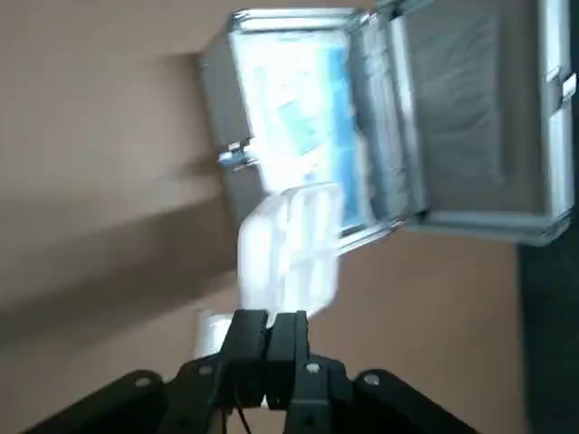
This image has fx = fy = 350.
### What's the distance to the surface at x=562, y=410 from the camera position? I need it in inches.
~33.1 inches

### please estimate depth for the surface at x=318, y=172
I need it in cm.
~39.2 centimeters

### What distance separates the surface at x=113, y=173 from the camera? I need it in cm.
~36.8 centimeters

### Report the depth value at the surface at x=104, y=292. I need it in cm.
~37.3 centimeters

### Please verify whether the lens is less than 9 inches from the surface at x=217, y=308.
no

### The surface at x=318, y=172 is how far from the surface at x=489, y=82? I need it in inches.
~7.2 inches

